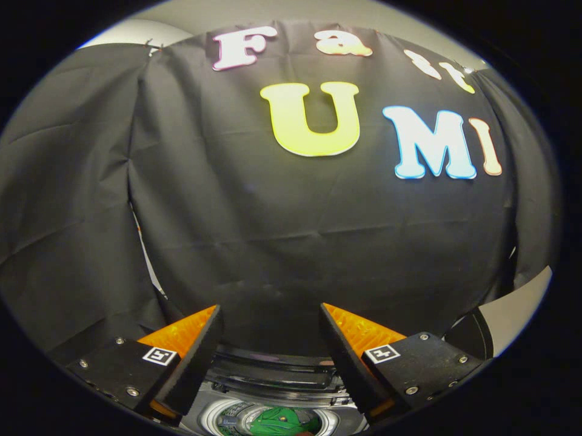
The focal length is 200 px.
What's the distance from my viewpoint to the spot at x=123, y=284? A rough figure will do. Approximately 409 millimeters
Tell me how far into the scene the spot at x=134, y=320 sits, measured from the camera. A rough figure will do. Approximately 406 millimeters
Which is closer to the camera if you compare the spot at x=413, y=333 and the spot at x=163, y=346? The spot at x=163, y=346
Compare the spot at x=371, y=351 with the spot at x=390, y=175: which one is closer to the camera? The spot at x=371, y=351
Where along the depth axis is the spot at x=211, y=184, counting from the camera? A rough figure will do. Approximately 567 millimeters
distance from the spot at x=134, y=320 to the spot at x=123, y=284? A rough figure will do. Approximately 151 millimeters
dist the spot at x=163, y=346 to the spot at x=390, y=175? A rough figure will do. Approximately 698 millimeters
Quick check: how far is the spot at x=413, y=333 from the spot at x=371, y=351? A rough figure will do. Approximately 1020 millimeters
